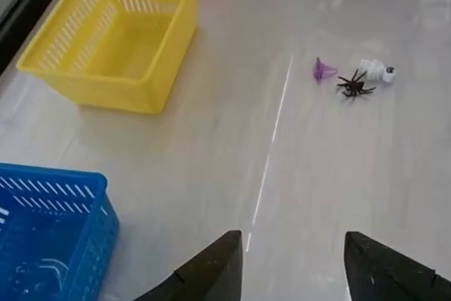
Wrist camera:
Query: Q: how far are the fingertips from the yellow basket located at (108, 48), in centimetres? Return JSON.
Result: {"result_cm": 33}
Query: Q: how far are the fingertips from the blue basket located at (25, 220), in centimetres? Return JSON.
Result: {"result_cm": 25}
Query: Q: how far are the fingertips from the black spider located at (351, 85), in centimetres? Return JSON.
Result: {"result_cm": 24}
